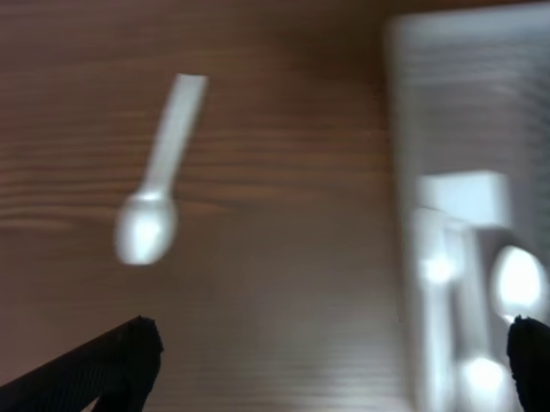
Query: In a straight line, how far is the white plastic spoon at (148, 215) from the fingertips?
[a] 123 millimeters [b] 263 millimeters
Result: [b] 263 millimeters
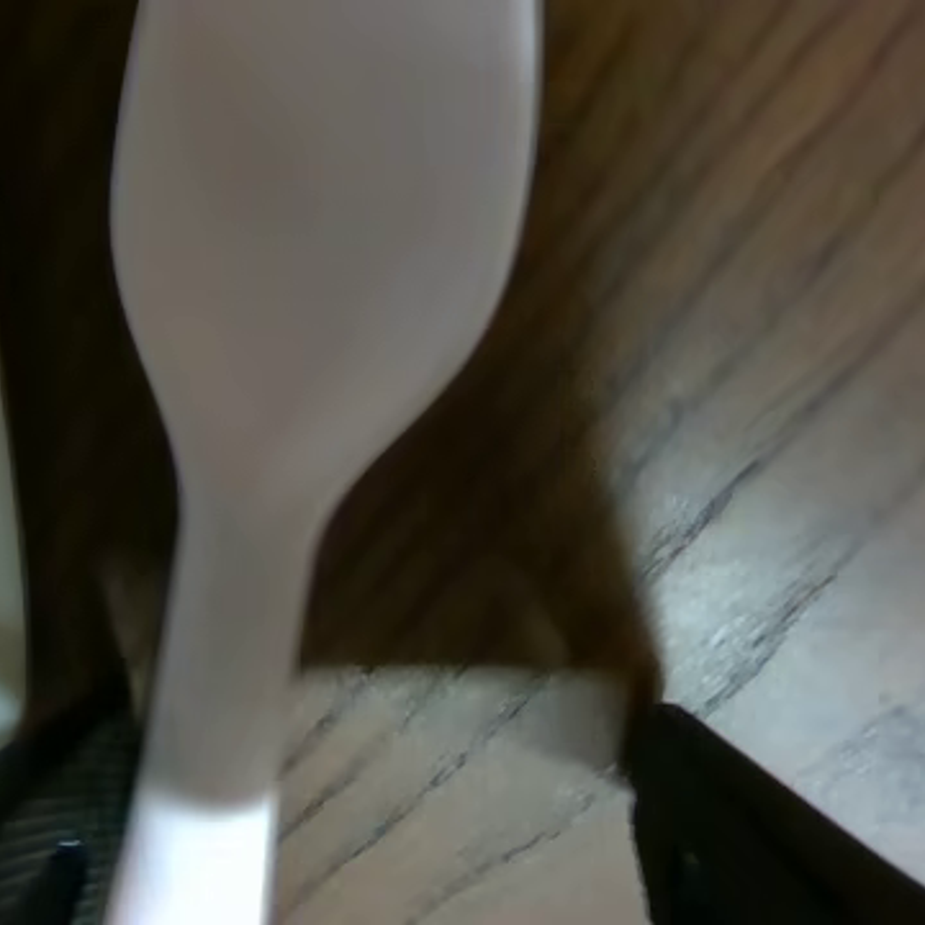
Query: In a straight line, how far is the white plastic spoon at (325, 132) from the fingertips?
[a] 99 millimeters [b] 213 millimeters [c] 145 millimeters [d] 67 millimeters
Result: [d] 67 millimeters
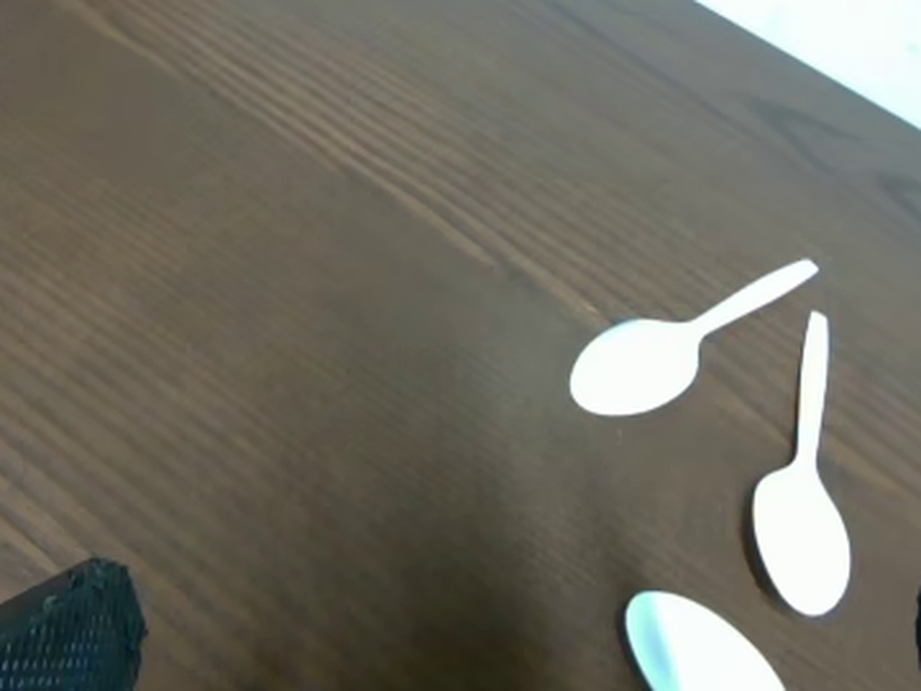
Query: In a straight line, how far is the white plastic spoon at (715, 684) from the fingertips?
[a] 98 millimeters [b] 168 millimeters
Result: [b] 168 millimeters
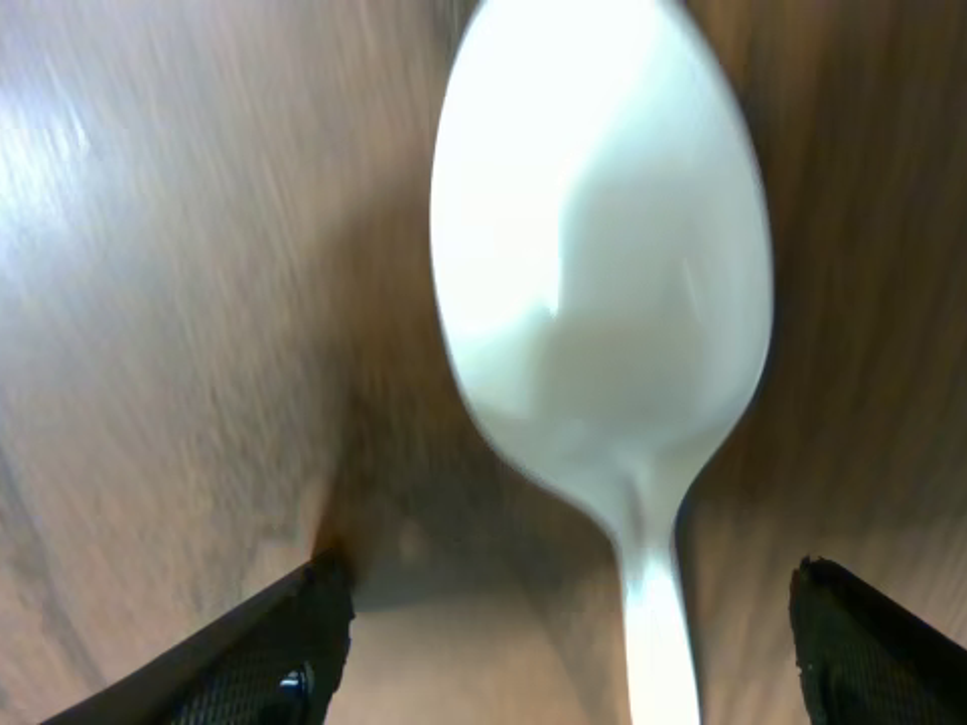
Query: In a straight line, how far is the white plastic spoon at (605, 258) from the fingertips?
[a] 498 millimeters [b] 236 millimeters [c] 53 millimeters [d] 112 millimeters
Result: [c] 53 millimeters
